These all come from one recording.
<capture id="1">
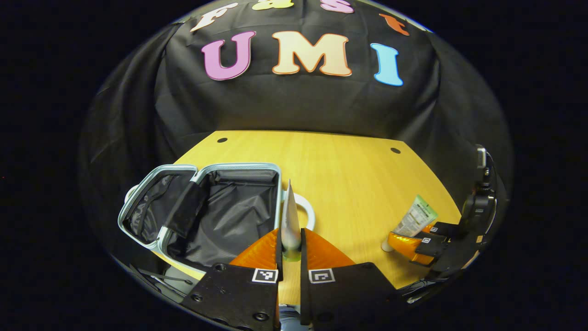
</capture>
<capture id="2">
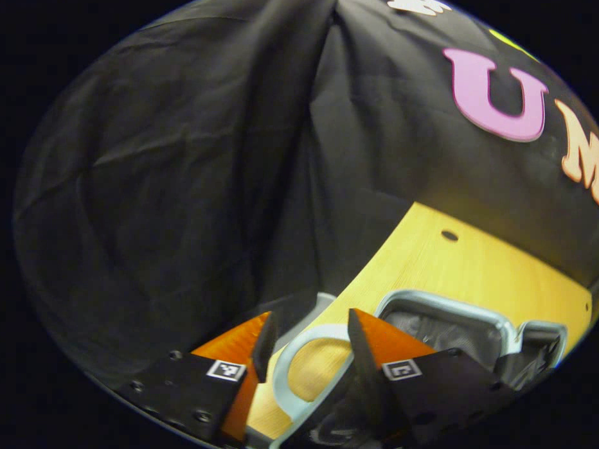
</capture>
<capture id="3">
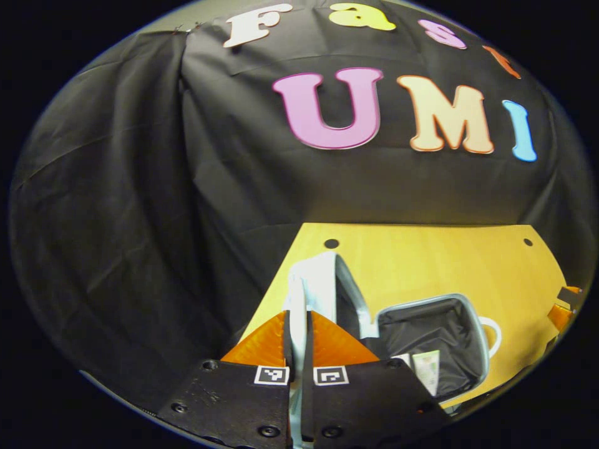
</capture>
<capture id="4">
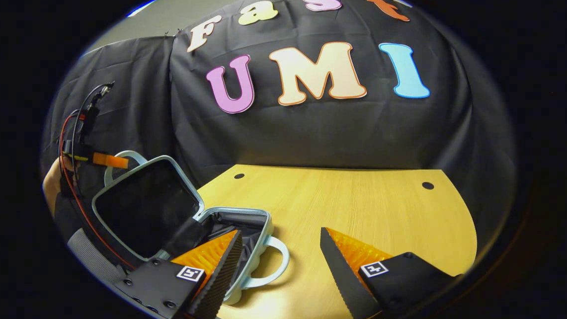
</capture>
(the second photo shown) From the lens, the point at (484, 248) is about 37.4 cm away.
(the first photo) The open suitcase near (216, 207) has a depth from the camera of 31.6 cm.
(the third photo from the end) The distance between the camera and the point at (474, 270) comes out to 31.1 cm.
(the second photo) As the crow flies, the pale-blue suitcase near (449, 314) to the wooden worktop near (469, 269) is 21.3 cm.
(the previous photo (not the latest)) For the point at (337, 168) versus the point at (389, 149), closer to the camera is the point at (389, 149).
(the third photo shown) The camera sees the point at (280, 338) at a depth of 9.4 cm.
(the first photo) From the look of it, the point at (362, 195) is 36.2 cm from the camera.
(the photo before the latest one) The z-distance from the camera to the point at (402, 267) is 51.3 cm.
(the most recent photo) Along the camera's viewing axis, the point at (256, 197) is 58.8 cm out.
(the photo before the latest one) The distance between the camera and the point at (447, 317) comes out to 31.6 cm.
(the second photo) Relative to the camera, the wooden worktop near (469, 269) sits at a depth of 31.7 cm.
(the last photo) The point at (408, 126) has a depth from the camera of 52.2 cm.
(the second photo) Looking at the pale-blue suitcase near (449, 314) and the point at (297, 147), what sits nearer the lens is the pale-blue suitcase near (449, 314).
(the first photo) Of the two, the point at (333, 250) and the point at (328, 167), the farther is the point at (328, 167).
